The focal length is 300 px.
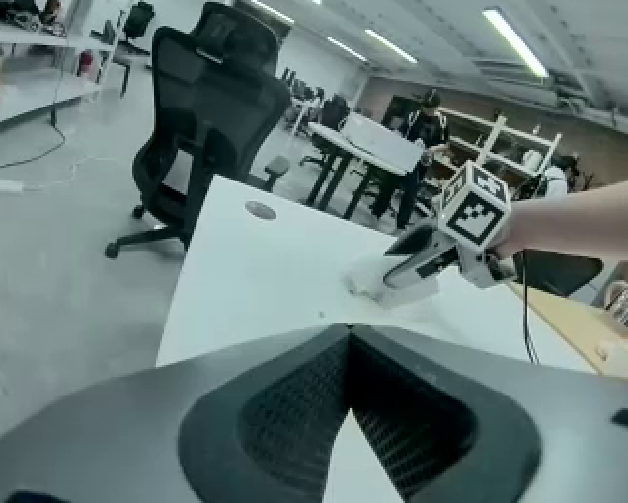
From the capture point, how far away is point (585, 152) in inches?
110.18

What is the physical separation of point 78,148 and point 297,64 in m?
4.232

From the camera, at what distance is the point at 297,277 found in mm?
400

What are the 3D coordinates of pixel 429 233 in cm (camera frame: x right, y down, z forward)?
(16.8, -2.2, 41.9)

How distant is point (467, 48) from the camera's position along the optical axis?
3.473 meters

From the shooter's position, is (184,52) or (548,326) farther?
(184,52)

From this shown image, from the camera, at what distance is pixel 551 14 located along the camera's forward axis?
67.69 inches

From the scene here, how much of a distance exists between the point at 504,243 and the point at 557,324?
1.976ft

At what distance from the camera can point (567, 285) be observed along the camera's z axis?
1.359m

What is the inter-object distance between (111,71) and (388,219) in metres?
4.683

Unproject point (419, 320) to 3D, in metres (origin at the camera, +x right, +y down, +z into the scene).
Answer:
(0.155, 0.107, 0.437)

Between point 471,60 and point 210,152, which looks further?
point 471,60

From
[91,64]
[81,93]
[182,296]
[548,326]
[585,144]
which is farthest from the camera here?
[585,144]

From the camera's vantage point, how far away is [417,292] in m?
0.429

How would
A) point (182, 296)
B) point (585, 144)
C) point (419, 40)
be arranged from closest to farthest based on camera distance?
point (182, 296), point (585, 144), point (419, 40)

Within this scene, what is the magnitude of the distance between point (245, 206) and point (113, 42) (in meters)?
3.363

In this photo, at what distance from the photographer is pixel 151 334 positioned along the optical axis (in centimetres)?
108.7

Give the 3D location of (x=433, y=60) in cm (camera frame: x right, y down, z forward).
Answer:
(214.5, -339.7, 436.8)

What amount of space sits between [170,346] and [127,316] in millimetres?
1056

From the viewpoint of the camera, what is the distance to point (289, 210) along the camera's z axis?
0.568 m

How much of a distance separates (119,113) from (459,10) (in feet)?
13.841

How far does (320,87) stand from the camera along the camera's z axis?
497.9 cm

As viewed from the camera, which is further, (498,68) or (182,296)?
(498,68)
